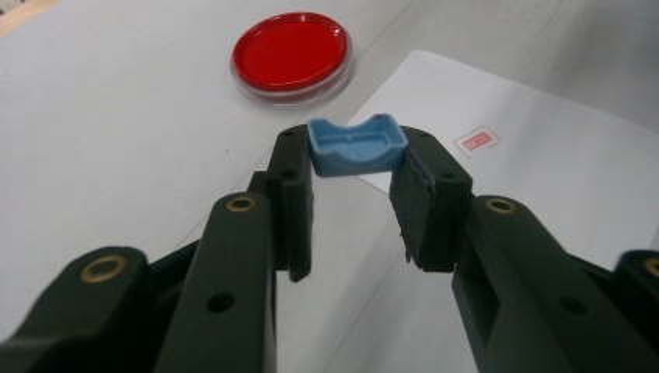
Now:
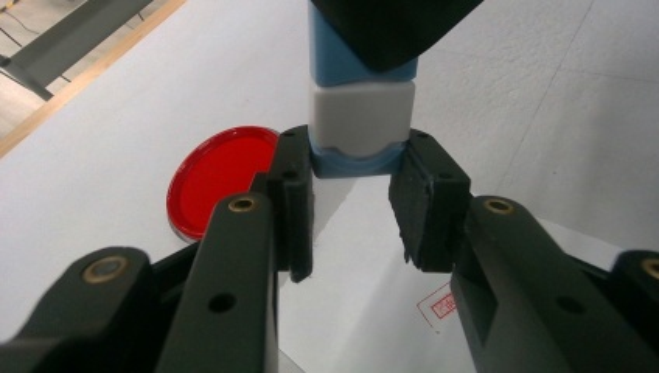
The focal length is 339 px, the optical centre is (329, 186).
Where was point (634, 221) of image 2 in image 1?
[608, 98]
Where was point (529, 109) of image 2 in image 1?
[537, 27]
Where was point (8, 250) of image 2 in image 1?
[49, 101]
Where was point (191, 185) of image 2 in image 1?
[253, 52]
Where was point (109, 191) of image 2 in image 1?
[156, 60]
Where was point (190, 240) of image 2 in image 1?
[256, 91]
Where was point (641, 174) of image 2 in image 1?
[614, 72]
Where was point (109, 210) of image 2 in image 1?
[159, 74]
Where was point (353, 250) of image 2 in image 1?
[400, 108]
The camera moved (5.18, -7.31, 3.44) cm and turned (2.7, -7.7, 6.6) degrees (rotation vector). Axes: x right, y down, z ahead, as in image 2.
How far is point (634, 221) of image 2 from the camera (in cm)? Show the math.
Same point in image 1: (608, 98)
Lens distortion: small
Without the rotation = (608, 98) rotated by (-2.7, 7.7, -6.6) degrees = (676, 67)
Parallax in y = 67 - 221 = -154 px
Pixels from centre = 67 - 186 = -119 px
Depth = (focal length * move down - pixels from centre * move ahead) / parallax = (339 * (-7.31) - (-119) * 3.44) / (-154) = (-2478.09 - (-409.36)) / (-154) = -2068.73 / (-154) = 13.4 cm
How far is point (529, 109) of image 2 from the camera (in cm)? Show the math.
Same point in image 1: (537, 27)
Lens distortion: small
Without the rotation = (537, 27) rotated by (-2.7, 7.7, -6.6) degrees = (578, 5)
Parallax in y = 5 - 109 = -104 px
Pixels from centre = 5 - 186 = -181 px
Depth = (focal length * move down - pixels from centre * move ahead) / parallax = (339 * (-7.31) - (-181) * 3.44) / (-104) = (-2478.09 - (-622.64)) / (-104) = -1855.45 / (-104) = 17.8 cm
